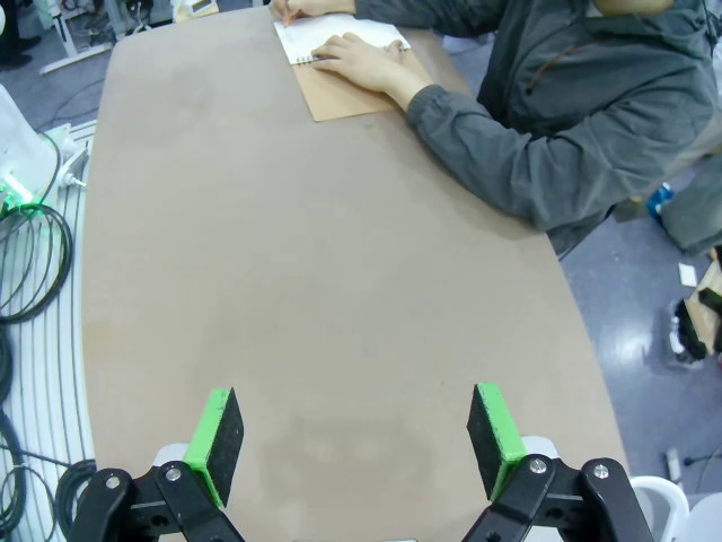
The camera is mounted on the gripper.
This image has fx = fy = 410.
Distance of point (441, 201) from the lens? 50.7 centimetres or so.
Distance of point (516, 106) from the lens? 57.4 centimetres or so.
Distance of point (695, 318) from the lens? 136.6 centimetres or so.
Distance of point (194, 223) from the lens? 46.3 centimetres or so.
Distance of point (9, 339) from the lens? 51.0 centimetres or so.
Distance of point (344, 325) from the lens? 43.5 centimetres or so.
